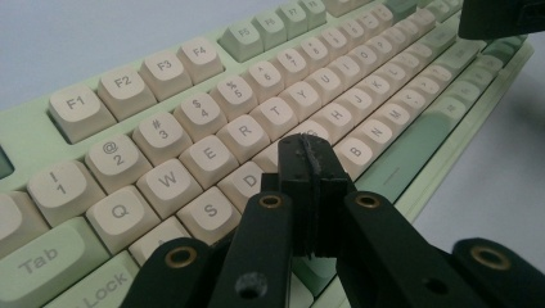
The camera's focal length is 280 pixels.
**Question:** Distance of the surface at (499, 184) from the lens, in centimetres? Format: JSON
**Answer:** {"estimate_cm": 17.4}

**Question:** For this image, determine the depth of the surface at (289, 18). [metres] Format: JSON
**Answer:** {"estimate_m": 0.160}

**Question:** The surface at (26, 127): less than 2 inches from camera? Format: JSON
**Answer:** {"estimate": false}

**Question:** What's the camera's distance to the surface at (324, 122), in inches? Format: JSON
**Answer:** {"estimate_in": 5.2}

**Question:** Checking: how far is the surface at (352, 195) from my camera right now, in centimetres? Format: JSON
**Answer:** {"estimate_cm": 7.3}

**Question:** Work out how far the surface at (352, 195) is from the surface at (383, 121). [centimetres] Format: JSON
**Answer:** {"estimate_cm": 8.1}

